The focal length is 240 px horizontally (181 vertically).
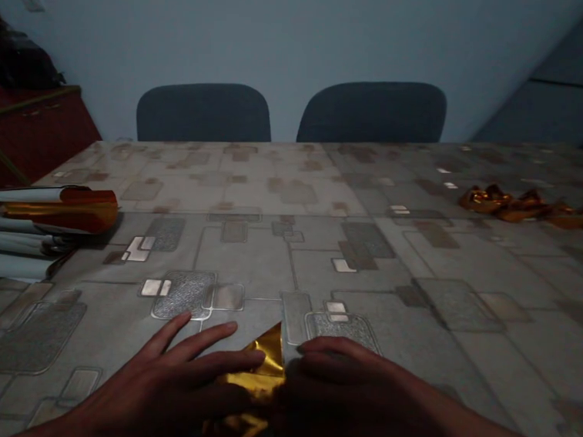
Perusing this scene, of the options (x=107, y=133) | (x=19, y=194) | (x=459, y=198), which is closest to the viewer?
(x=19, y=194)

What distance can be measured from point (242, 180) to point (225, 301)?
32.4 cm

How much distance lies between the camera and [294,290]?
0.970ft

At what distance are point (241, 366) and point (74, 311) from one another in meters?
0.195

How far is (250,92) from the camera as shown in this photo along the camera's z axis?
692mm

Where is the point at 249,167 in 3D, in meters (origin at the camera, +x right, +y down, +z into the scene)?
(-0.099, -0.154, 0.541)

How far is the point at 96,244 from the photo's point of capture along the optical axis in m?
0.295

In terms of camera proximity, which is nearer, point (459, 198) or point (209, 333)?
point (209, 333)

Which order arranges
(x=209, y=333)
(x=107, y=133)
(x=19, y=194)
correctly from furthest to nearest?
(x=107, y=133) > (x=19, y=194) > (x=209, y=333)

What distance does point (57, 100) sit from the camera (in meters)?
0.995

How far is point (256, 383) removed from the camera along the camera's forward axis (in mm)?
205

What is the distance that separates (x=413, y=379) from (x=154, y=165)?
597 millimetres

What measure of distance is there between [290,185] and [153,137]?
0.492 meters

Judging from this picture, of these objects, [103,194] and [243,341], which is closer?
[243,341]

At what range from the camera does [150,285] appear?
0.261 meters

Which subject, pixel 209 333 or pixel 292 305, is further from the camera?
pixel 292 305

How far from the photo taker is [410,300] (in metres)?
0.317

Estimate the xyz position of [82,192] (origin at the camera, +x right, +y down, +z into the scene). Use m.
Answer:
(-0.295, -0.049, 0.283)

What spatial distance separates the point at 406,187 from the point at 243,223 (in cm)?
35.2

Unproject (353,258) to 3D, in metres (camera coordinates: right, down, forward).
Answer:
(0.076, 0.072, 0.357)

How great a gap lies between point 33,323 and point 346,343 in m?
0.308

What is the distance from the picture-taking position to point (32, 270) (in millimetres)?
235

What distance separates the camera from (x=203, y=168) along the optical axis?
1.690 feet
